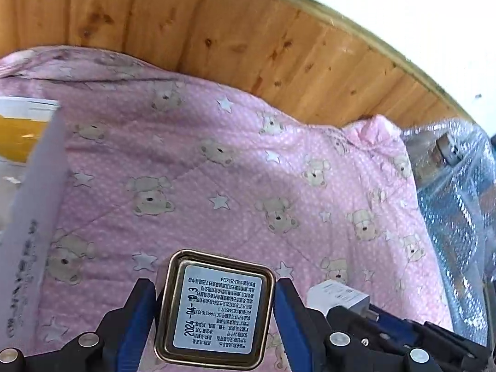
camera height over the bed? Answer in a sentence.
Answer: It's 30.5 centimetres up.
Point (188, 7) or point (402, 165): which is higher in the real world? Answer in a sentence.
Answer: It's point (188, 7).
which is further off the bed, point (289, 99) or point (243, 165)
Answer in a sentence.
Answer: It's point (289, 99).
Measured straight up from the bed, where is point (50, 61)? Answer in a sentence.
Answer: It's 4.7 centimetres up.
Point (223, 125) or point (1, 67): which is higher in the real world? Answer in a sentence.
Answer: Point (1, 67) is higher.
